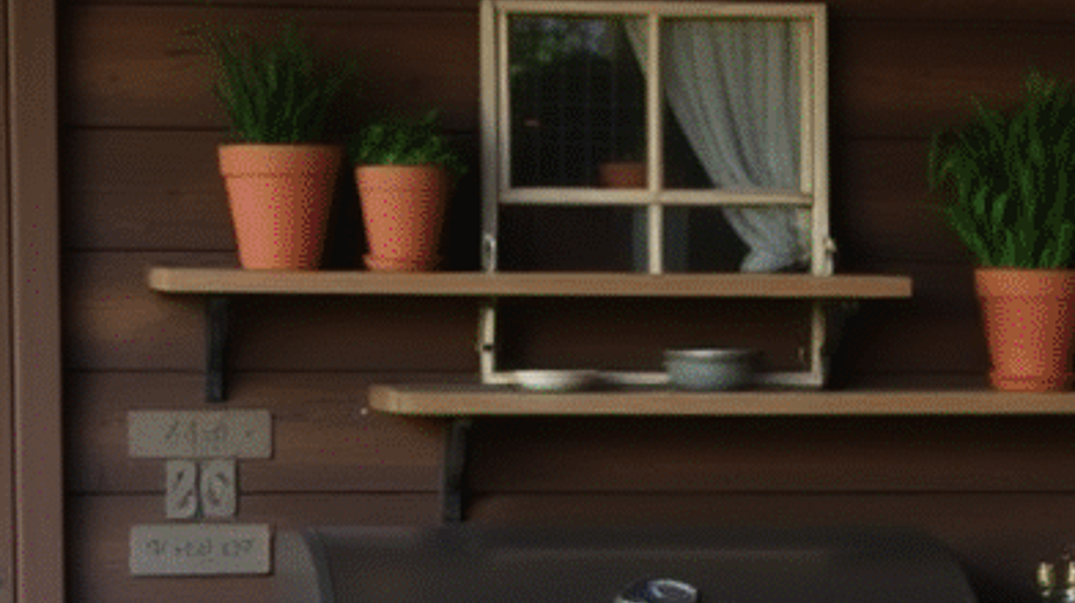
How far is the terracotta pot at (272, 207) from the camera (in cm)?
519.5
